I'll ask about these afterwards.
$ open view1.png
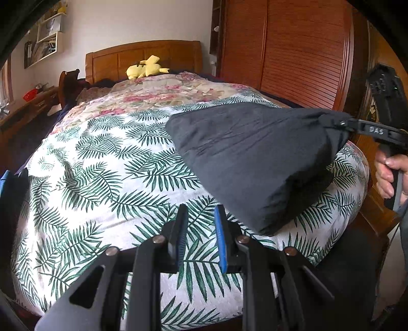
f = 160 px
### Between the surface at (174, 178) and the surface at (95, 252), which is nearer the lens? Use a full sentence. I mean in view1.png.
The nearer to the camera, of the surface at (95, 252) and the surface at (174, 178), is the surface at (95, 252).

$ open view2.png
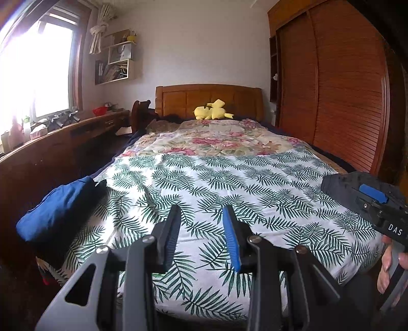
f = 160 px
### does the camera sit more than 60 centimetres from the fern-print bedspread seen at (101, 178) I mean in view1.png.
no

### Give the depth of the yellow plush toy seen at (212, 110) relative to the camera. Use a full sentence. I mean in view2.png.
The z-distance from the camera to the yellow plush toy seen at (212, 110) is 184.2 centimetres.

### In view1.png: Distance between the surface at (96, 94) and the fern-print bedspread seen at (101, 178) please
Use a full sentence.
The distance of the surface at (96, 94) from the fern-print bedspread seen at (101, 178) is about 132.6 centimetres.

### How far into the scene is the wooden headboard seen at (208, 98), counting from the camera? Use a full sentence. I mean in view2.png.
The wooden headboard seen at (208, 98) is at a depth of 194.4 centimetres.

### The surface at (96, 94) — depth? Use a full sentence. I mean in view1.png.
From the lens, the surface at (96, 94) is about 111.1 centimetres away.

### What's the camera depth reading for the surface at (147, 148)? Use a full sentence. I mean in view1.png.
Seen from the camera, the surface at (147, 148) lies at a depth of 42.2 centimetres.

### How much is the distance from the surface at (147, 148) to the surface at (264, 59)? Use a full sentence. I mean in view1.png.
The Euclidean distance from the surface at (147, 148) to the surface at (264, 59) measures 118.5 centimetres.

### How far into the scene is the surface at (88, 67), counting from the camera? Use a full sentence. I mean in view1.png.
Measured from the camera, the surface at (88, 67) is 117.9 centimetres away.

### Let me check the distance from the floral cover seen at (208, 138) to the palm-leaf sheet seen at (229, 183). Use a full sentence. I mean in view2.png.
A straight line from the floral cover seen at (208, 138) to the palm-leaf sheet seen at (229, 183) would be 75.4 centimetres long.

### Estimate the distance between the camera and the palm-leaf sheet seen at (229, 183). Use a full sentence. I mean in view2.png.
Relative to the camera, the palm-leaf sheet seen at (229, 183) sits at a depth of 62.3 centimetres.

